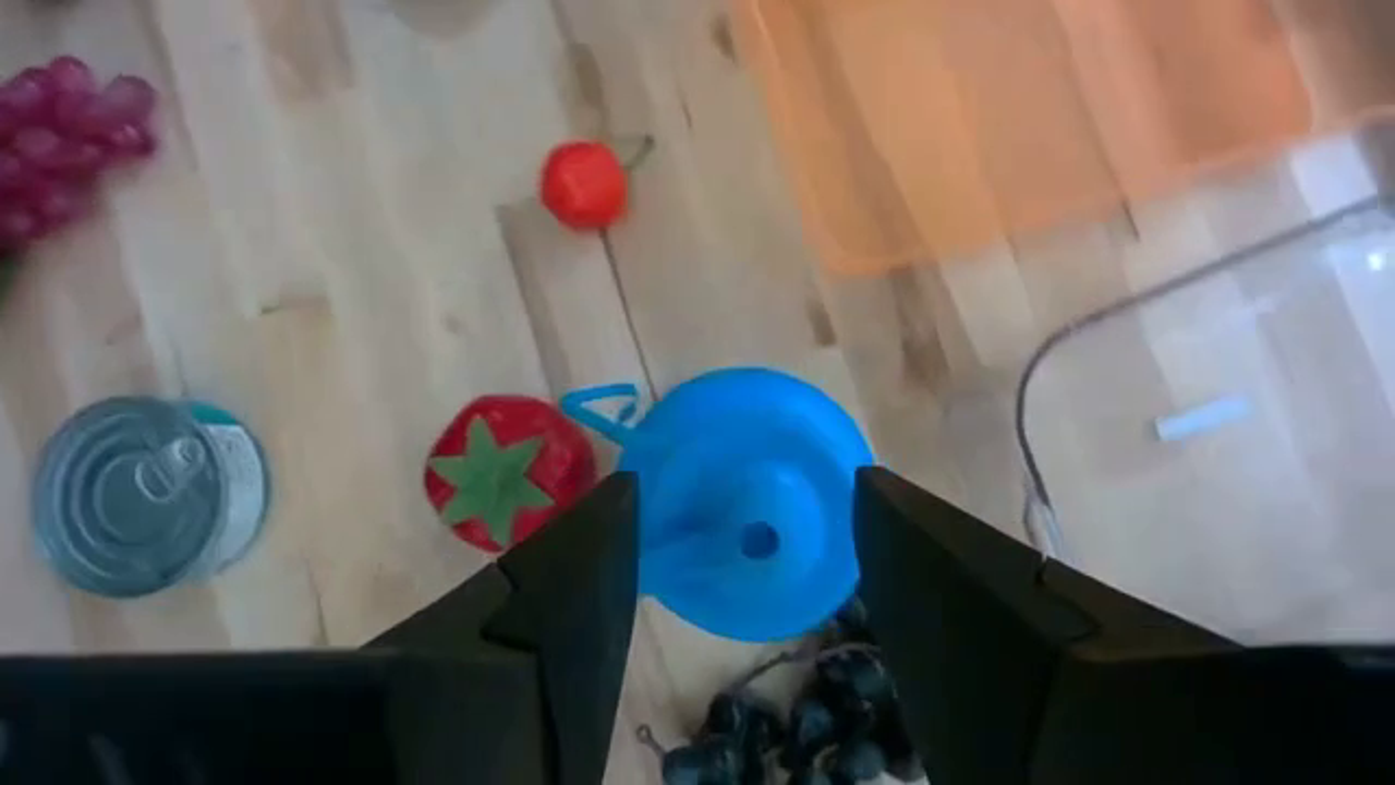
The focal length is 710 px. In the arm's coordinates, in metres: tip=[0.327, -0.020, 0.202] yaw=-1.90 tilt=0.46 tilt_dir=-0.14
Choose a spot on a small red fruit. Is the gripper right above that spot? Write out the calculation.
Small red fruit: at (583, 171)
Spot straight below the gripper: (762, 499)
Error right in the image ≈ -0.073 m
Error up in the image ≈ 0.125 m
Image right, in the arm's axes = (cos(yaw), sin(yaw)) = (cos(-1.90), sin(-1.90)) = (-0.323, -0.946)
Image up, in the arm's axes = (-sin(yaw), cos(yaw)) = (0.946, -0.323)
Move = error right × image right + error up × image up = -0.073 × (-0.323, -0.946) + 0.125 × (0.946, -0.323) = (0.142, 0.029) m
New position = tip + move = (0.327, -0.020) + (0.142, 0.029) = (0.469, 0.009) m
Distance to move = √(0.142² + 0.029²) = 0.145 m
Lined up (within 0.02 m)? 0.145 ≥ 0.02, so no
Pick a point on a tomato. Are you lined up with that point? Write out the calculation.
Tomato: at (511, 465)
Spot straight below the gripper: (762, 499)
Error right in the image ≈ -0.092 m
Error up in the image ≈ 0.003 m
Image right, in the arm's axes = (cos(yaw), sin(yaw)) = (cos(-1.90), sin(-1.90)) = (-0.323, -0.946)
Image up, in the arm's axes = (-sin(yaw), cos(yaw)) = (0.946, -0.323)
Move = error right × image right + error up × image up = -0.092 × (-0.323, -0.946) + 0.003 × (0.946, -0.323) = (0.033, 0.086) m
New position = tip + move = (0.327, -0.020) + (0.033, 0.086) = (0.360, 0.066) m
Distance to move = √(0.033² + 0.086²) = 0.092 m
Lined up (within 0.02 m)? 0.092 ≥ 0.02, so no
